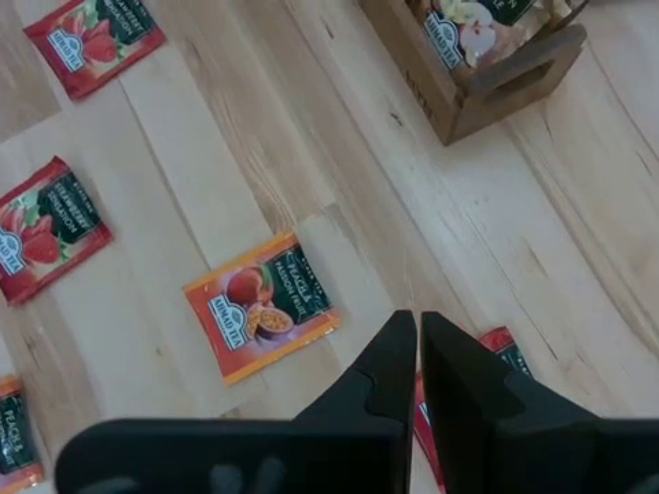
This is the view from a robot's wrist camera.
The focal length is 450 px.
A hand reaching in from which edge of the photo is less likely to knock the red tea packet at pixel column 37, row 231, left or right?
[A] left
[B] right
-> B
Does hugging the right side of the frame give more or less clearance from the wooden box at pixel column 464, row 107 than hugging the left side?
[A] less
[B] more
-> A
